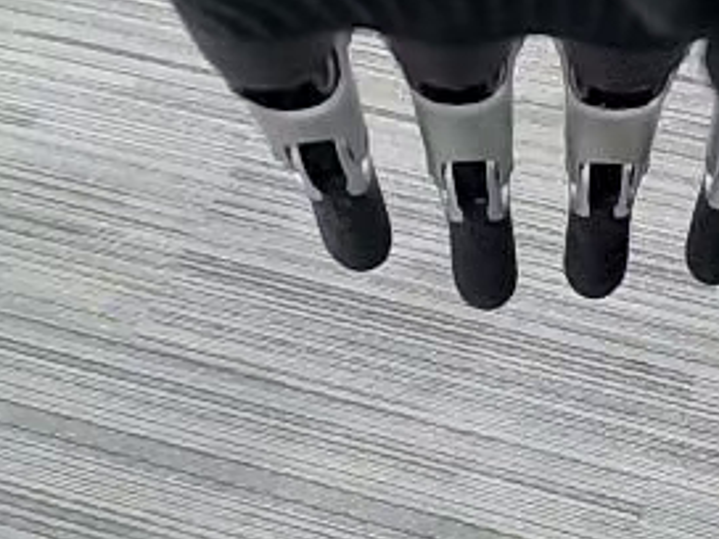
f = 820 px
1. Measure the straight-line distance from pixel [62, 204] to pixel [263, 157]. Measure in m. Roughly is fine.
0.16
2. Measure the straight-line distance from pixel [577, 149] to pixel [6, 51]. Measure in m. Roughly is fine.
0.83
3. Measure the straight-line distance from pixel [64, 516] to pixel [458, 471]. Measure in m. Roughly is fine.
0.27
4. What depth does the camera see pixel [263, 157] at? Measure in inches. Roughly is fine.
30
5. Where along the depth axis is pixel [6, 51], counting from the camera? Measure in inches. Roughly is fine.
34
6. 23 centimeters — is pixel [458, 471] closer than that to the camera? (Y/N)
N.
